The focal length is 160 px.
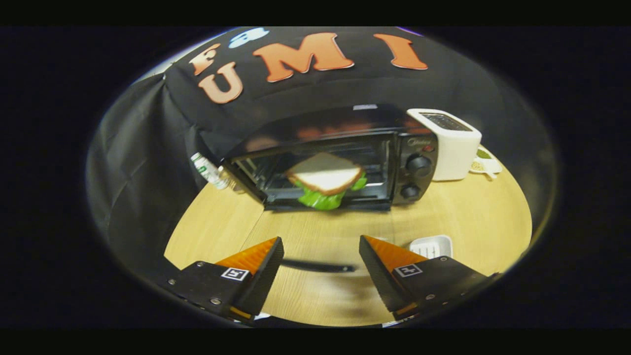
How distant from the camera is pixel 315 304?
19.5 centimetres

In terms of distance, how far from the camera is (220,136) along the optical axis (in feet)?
2.80

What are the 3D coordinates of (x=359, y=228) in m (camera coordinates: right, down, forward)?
(0.073, 0.094, 0.285)

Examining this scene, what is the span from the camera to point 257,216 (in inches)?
15.43

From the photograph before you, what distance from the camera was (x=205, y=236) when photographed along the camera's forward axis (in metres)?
0.41

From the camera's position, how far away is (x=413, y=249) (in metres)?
0.20

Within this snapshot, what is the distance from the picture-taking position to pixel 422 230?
0.23m

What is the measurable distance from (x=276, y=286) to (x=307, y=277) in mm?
72

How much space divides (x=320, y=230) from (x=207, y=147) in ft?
3.61

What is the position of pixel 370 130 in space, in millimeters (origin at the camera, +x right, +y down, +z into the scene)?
(67, -81, 195)

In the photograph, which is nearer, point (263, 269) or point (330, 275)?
point (263, 269)

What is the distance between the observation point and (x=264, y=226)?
36.2cm

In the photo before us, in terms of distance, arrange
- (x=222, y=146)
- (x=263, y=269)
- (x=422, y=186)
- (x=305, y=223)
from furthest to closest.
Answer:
(x=222, y=146) → (x=305, y=223) → (x=422, y=186) → (x=263, y=269)

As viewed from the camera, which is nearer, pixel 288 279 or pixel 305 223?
pixel 288 279

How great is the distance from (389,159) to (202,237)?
585 millimetres

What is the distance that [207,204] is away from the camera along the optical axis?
0.53 meters

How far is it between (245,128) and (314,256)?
823mm
